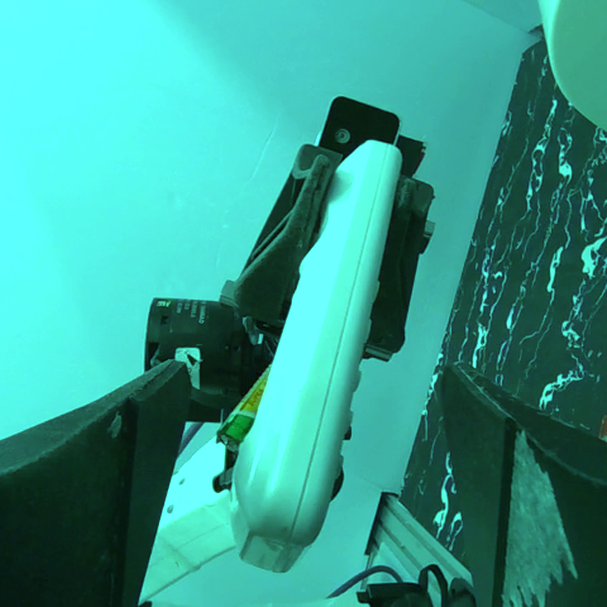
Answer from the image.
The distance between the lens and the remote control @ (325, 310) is five inches.
